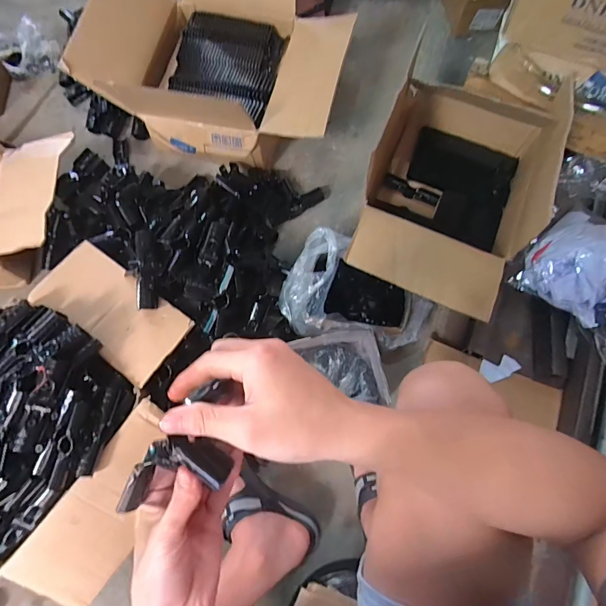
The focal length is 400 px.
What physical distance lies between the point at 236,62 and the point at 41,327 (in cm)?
66.2

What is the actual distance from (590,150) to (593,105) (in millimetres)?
169

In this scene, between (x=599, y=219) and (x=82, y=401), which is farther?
(x=599, y=219)

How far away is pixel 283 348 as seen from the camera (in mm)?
301

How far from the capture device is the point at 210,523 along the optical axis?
1.185ft

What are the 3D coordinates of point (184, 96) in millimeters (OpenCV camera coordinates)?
(-223, -387, 747)

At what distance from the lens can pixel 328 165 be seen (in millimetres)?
904

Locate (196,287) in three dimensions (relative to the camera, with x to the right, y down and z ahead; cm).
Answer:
(-17.5, -2.6, 66.3)

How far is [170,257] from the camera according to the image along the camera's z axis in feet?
2.24

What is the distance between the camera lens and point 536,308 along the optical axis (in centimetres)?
75.3

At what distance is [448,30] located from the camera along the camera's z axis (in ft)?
3.21

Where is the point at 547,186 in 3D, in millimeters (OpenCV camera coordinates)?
(385, -184, 611)

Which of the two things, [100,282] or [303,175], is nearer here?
[100,282]

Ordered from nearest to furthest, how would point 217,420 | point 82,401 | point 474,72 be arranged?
1. point 217,420
2. point 82,401
3. point 474,72

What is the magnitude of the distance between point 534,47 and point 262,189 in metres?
0.54

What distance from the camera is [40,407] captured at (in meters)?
0.57

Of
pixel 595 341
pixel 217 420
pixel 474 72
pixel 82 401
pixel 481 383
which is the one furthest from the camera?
pixel 474 72

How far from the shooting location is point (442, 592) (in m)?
0.39

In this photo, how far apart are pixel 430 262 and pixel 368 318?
0.19 metres

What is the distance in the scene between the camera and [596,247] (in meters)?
0.67

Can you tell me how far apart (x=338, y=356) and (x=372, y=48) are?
2.547 feet

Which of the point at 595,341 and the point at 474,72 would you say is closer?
the point at 595,341

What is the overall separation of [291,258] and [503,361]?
0.47m
